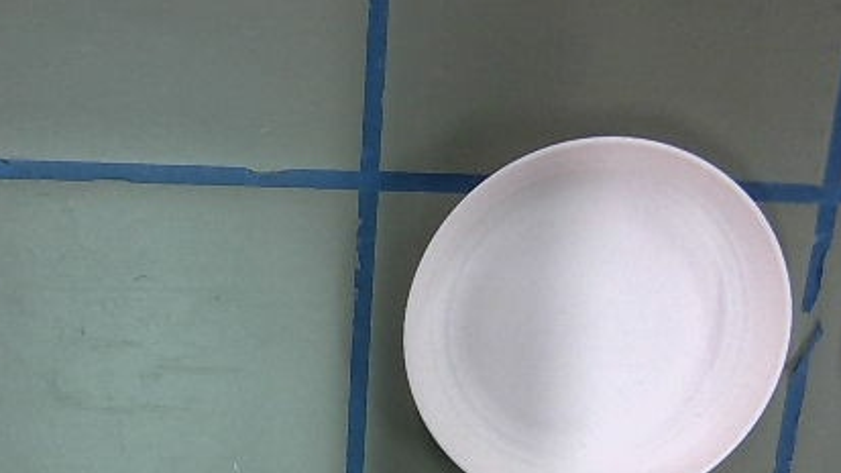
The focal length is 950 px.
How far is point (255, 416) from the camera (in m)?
0.525
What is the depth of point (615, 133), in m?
0.484
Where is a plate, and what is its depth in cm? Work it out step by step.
Position in the image: (599, 304)
Endpoints: (458, 464), (736, 186)
Size in the image = sqrt((736 - 458)^2 + (464 - 186)^2) = 393 px
Physical size: about 19.5 cm
Depth = focal length * physical size / size in the image = 950 * 19.5 / 393 = 47.1 cm
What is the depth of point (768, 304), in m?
0.486
